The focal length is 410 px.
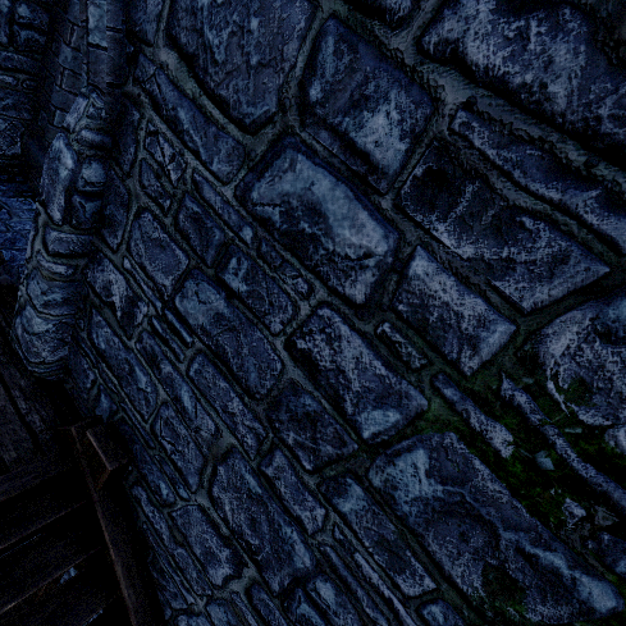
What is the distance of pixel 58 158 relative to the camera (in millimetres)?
2526

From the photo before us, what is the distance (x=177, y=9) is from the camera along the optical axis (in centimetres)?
207

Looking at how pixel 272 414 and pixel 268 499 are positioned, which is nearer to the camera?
pixel 272 414

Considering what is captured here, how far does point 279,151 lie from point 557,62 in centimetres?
107

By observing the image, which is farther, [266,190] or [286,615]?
[286,615]

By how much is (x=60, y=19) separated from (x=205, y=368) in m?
4.48

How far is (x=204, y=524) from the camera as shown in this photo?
2788 millimetres

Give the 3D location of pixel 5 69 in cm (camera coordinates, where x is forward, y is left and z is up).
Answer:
(443, 352, 278)

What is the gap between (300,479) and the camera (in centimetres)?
221

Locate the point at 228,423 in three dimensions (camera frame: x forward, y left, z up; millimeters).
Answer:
(2450, 519, -669)

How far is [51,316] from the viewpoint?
3117 mm

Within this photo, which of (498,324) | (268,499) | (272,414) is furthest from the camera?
(268,499)

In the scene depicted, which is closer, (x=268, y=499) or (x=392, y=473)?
(x=392, y=473)

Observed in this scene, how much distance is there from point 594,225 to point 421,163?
1.95 feet

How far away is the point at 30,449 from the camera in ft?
10.3

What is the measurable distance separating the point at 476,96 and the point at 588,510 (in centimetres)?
147

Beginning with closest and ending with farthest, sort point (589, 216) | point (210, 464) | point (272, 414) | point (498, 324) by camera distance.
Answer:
point (589, 216), point (498, 324), point (272, 414), point (210, 464)

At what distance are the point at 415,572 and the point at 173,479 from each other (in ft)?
5.82

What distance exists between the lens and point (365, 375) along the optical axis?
1874mm

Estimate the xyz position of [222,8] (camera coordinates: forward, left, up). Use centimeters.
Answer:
(192, 44, 145)

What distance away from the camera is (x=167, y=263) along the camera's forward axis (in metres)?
2.49

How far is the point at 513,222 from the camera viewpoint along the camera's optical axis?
145 centimetres

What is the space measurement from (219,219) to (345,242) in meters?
0.77
